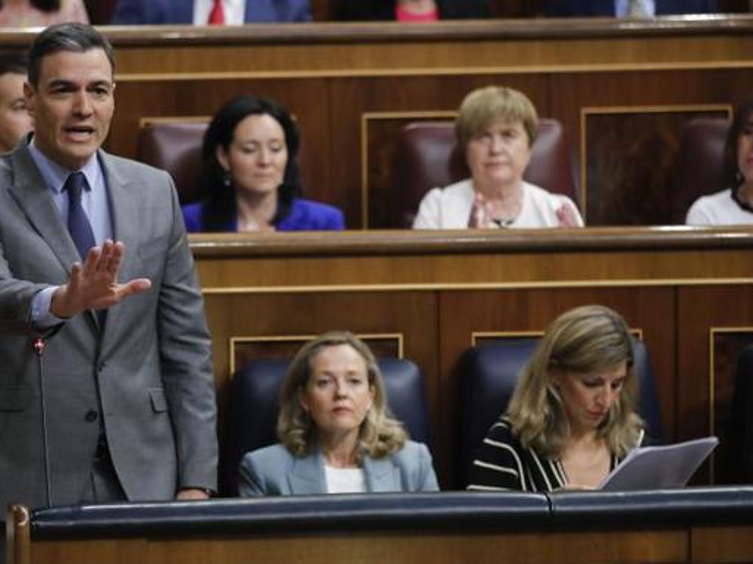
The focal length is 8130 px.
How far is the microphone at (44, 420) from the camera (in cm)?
1685.8
